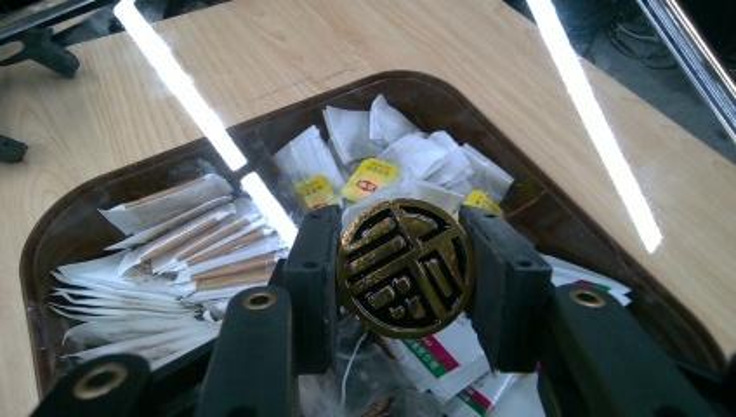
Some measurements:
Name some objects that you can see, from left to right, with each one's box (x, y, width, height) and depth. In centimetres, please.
brown plastic tray: [21, 71, 705, 322]; 19.1 cm
white paper packet: [64, 316, 146, 30]; 16.8 cm
white paper packet: [99, 174, 134, 61]; 20.6 cm
white paper packet: [106, 196, 127, 54]; 20.3 cm
white paper packet: [118, 203, 118, 72]; 20.7 cm
white paper packet: [274, 125, 71, 66]; 23.5 cm
white paper packet: [323, 106, 61, 59]; 24.4 cm
white paper packet: [370, 94, 48, 54]; 25.6 cm
white tea bag: [377, 134, 69, 45]; 22.9 cm
white paper packet: [384, 314, 106, 89]; 17.3 cm
white tea bag: [413, 181, 50, 33]; 21.3 cm
white tea bag: [424, 130, 50, 56]; 22.9 cm
white tea bag: [462, 144, 52, 59]; 23.5 cm
white paper packet: [543, 255, 87, 51]; 21.1 cm

